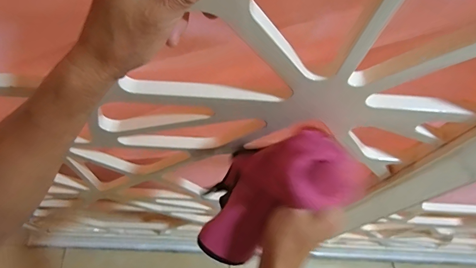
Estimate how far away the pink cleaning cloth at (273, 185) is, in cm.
33.0
